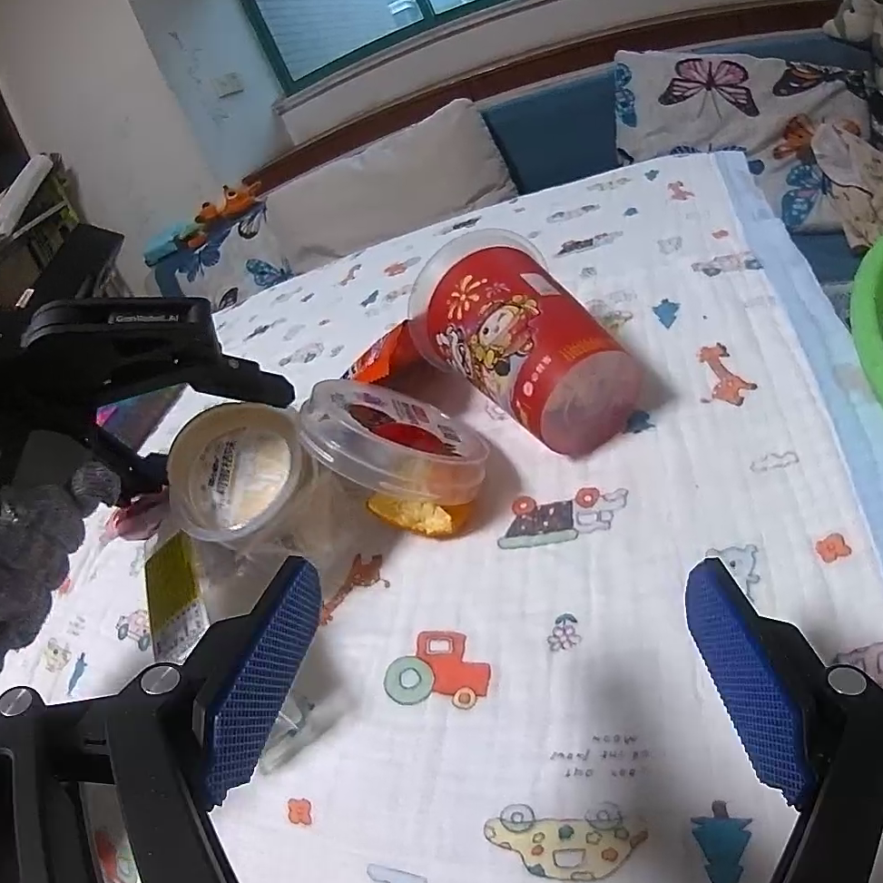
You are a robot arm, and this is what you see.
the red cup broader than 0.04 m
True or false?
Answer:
True.
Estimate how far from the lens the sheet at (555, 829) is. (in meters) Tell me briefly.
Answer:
Approximately 0.139 m.
